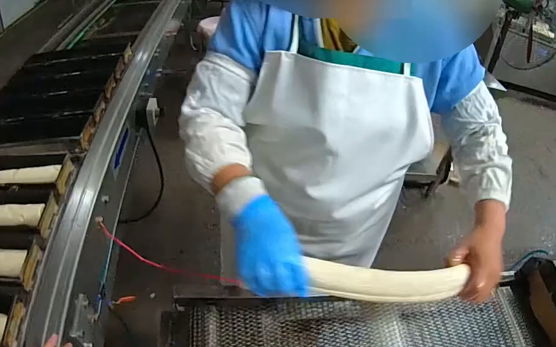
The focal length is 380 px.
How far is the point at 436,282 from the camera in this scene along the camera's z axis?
0.479 metres

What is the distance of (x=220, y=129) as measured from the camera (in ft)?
1.892

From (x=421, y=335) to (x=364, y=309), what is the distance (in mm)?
117

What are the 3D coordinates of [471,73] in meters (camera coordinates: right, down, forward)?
(0.335, -0.182, 0.580)

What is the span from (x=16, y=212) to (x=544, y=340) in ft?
3.547

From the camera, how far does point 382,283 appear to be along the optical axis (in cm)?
48.4

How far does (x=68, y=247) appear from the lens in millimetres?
596

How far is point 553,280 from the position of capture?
1.954 ft

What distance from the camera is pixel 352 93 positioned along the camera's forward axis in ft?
1.808

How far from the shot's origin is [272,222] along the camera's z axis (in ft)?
1.622

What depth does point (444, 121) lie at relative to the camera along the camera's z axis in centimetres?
63.6

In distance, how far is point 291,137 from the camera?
0.604 m

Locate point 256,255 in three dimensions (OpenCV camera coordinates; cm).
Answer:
(-2.7, 10.2, 46.3)

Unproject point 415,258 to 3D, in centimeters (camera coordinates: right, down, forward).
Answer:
(67.3, 40.3, 171.8)
